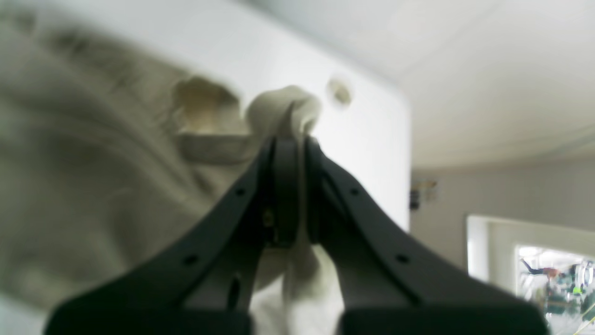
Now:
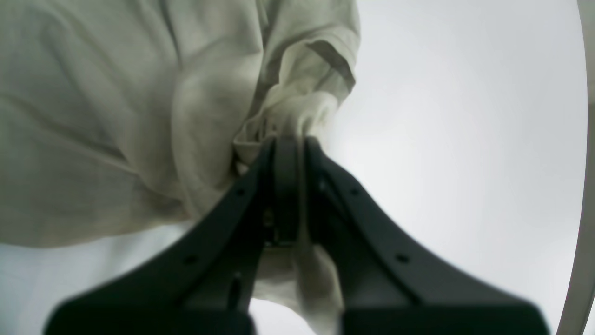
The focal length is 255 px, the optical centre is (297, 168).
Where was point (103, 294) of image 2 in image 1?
on the gripper
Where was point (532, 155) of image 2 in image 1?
hidden
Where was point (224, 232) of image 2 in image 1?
on the gripper
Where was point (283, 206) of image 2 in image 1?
on the gripper
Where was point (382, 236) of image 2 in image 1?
on the gripper
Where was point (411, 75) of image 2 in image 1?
hidden
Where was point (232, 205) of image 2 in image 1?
on the gripper
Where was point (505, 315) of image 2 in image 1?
on the gripper
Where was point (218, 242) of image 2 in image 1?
on the gripper
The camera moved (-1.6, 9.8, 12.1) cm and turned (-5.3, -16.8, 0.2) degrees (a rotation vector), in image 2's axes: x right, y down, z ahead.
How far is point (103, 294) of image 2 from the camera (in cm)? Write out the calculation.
In image 1: it moves with the camera, so can't triangulate
Depth ≈ 4.8 cm
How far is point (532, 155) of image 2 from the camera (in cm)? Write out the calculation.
In image 1: hidden, so can't triangulate
Depth ≈ 33.4 cm
